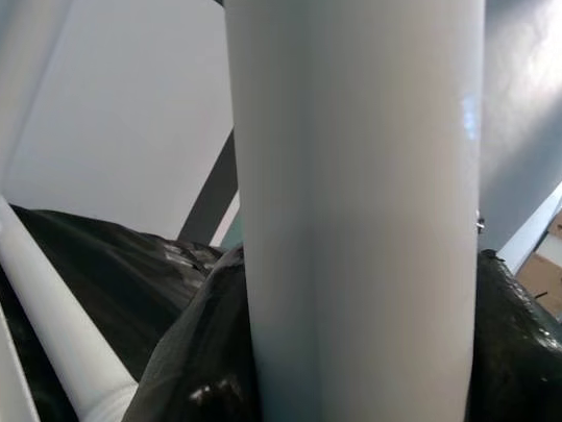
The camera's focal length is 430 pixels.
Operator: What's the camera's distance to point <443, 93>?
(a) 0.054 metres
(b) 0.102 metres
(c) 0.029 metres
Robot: (a) 0.054 metres
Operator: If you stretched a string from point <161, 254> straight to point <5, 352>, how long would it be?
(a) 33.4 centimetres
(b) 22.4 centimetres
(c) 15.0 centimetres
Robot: (a) 33.4 centimetres
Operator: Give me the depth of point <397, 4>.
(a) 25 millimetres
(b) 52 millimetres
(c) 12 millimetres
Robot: (b) 52 millimetres
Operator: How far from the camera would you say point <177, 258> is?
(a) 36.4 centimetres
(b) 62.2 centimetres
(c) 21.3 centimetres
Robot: (b) 62.2 centimetres
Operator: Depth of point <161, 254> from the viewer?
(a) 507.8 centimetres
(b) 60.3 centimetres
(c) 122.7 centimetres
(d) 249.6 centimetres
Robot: (b) 60.3 centimetres
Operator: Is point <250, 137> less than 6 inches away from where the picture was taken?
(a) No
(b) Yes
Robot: (b) Yes
